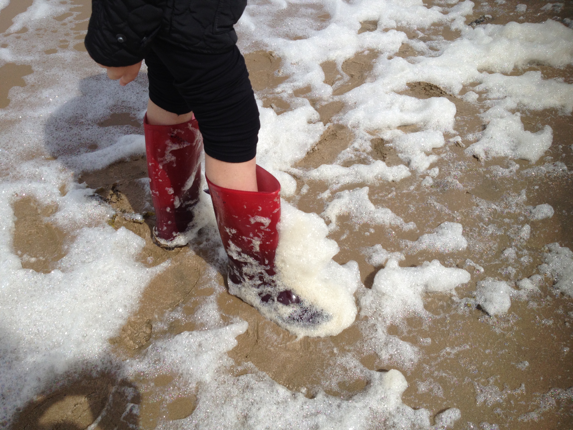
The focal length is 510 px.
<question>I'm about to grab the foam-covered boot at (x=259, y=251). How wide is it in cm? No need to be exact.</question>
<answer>9</answer>
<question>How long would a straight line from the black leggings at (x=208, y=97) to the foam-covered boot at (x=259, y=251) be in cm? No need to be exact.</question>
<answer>30</answer>
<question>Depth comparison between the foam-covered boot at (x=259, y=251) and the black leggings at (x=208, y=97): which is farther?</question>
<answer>foam-covered boot</answer>
